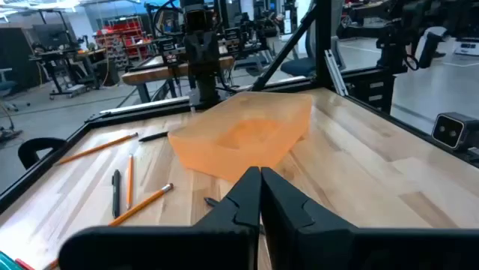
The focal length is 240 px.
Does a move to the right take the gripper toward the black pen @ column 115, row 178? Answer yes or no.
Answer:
No
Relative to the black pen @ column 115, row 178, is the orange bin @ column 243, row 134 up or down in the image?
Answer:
Up
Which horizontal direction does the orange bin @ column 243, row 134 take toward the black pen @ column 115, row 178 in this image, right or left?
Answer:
Left
